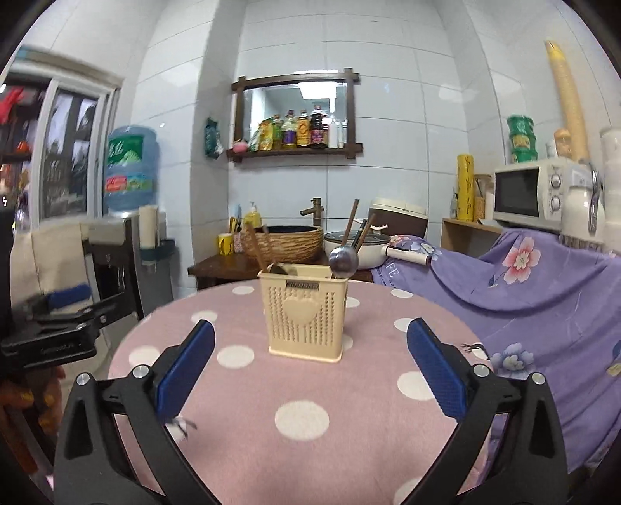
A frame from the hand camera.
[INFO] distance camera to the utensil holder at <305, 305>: 14.4 inches
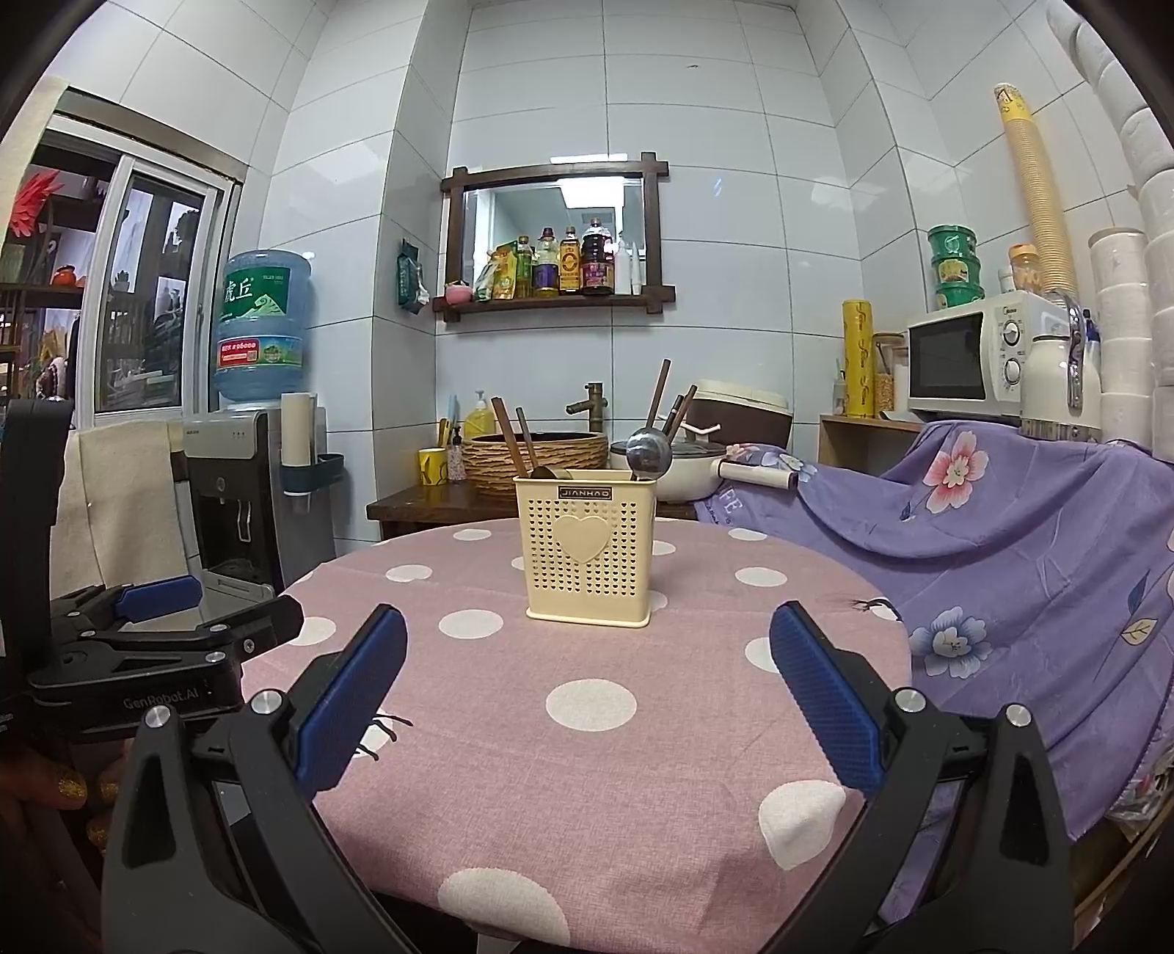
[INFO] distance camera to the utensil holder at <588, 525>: 17.3 inches
